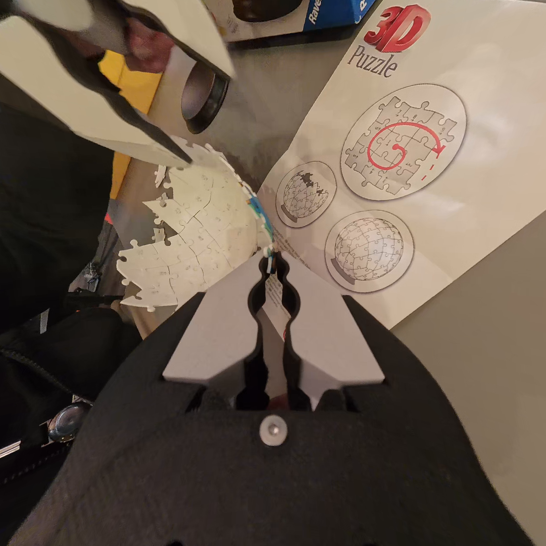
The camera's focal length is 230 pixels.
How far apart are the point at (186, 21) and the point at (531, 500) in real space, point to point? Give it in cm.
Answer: 22.9
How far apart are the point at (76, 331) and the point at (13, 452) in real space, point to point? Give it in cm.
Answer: 12.9
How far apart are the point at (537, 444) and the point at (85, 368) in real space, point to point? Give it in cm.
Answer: 34.6
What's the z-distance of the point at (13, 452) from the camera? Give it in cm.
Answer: 18.2
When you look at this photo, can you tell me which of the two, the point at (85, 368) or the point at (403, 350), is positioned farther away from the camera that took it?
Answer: point at (85, 368)
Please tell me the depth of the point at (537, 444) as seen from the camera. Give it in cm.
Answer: 8.8
